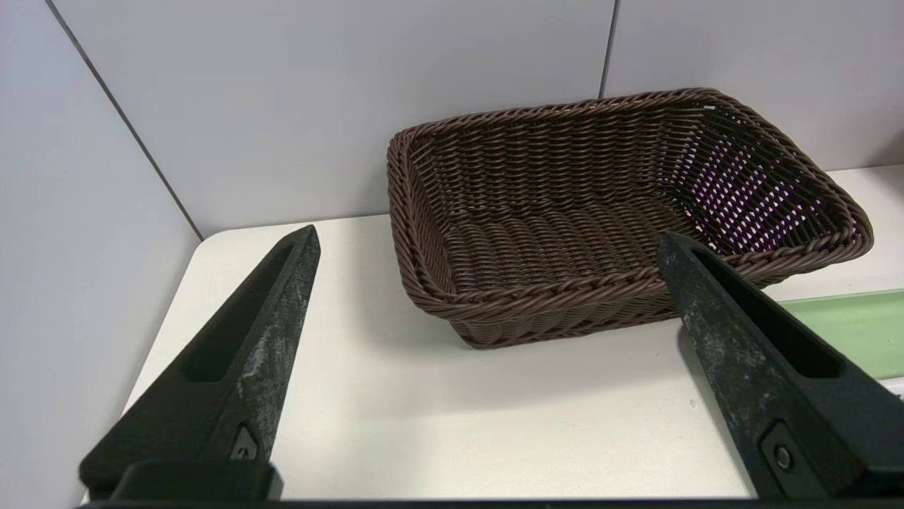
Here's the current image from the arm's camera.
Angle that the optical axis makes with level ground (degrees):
45°
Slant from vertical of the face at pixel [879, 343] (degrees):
89°
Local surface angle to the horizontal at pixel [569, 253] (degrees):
1°
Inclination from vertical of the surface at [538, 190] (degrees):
10°
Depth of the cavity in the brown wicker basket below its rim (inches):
3.6 inches
